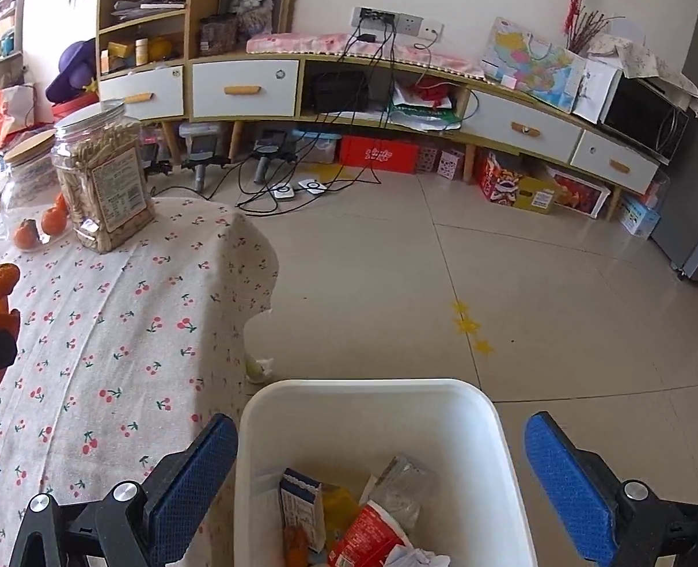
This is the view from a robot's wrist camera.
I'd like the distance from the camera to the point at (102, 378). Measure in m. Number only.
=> 0.218
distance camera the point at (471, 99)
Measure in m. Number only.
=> 1.035
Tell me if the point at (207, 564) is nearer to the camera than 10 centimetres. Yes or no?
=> No
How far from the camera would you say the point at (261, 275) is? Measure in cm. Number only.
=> 51.5
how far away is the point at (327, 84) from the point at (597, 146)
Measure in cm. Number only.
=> 103.8
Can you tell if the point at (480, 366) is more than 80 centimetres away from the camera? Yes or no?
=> No
